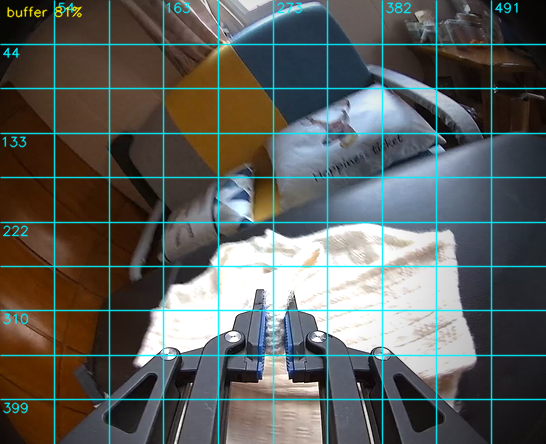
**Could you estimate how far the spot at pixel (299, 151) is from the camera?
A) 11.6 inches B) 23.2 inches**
B

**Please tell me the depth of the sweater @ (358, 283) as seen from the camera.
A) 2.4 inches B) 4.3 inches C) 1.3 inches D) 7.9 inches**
D

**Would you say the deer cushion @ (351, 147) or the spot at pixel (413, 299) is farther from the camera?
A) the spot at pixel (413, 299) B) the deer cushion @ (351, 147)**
B

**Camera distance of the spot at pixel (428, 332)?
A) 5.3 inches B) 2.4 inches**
A

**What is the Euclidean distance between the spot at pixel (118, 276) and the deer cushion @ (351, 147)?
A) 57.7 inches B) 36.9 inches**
A

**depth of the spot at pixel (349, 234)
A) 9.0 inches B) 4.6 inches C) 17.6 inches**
A

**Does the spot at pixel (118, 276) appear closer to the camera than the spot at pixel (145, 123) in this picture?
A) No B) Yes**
A

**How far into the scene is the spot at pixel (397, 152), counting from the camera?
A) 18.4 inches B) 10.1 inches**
A

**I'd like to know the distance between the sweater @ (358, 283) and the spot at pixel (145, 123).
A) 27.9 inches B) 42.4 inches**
B

